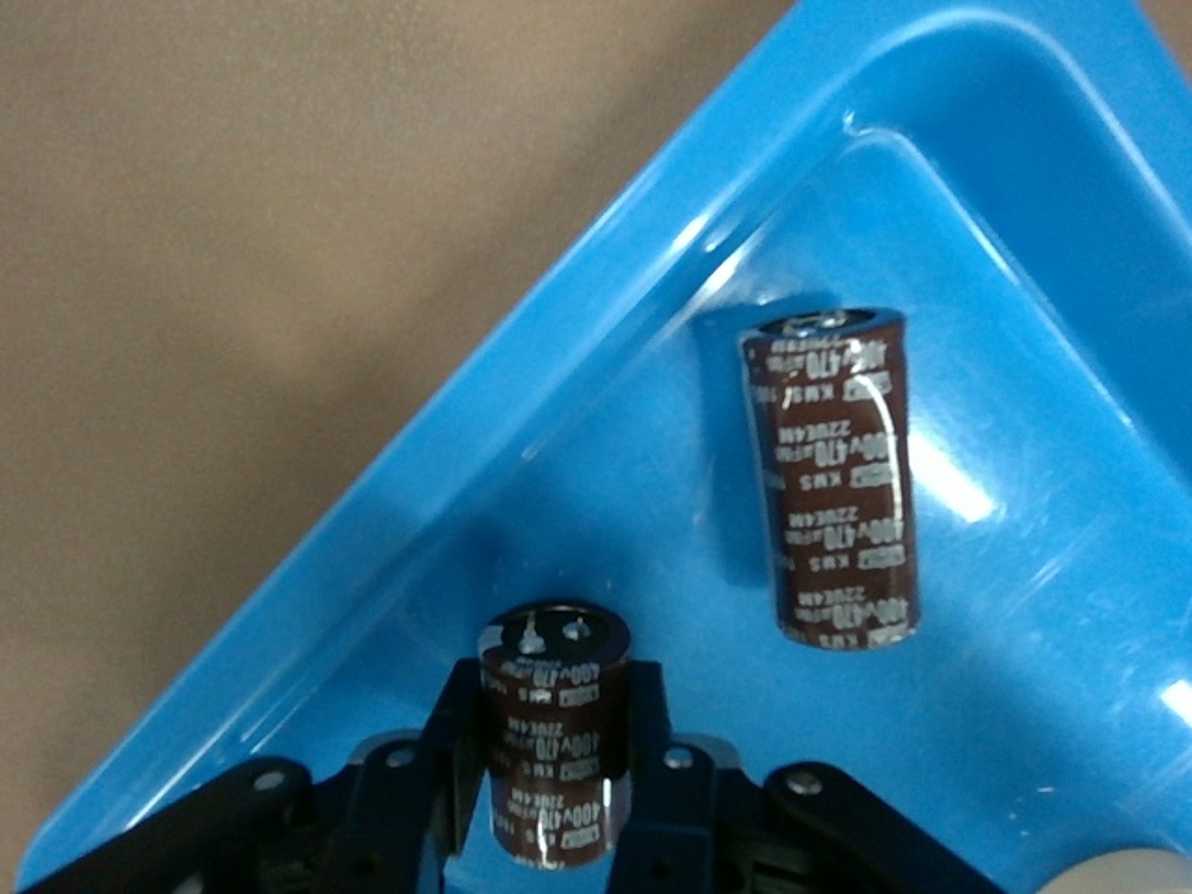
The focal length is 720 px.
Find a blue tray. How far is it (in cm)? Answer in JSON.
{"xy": [965, 166], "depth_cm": 13.5}
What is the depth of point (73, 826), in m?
0.131
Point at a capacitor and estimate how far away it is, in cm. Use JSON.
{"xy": [826, 371], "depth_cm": 12.2}
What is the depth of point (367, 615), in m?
0.154
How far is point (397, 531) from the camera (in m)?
0.120
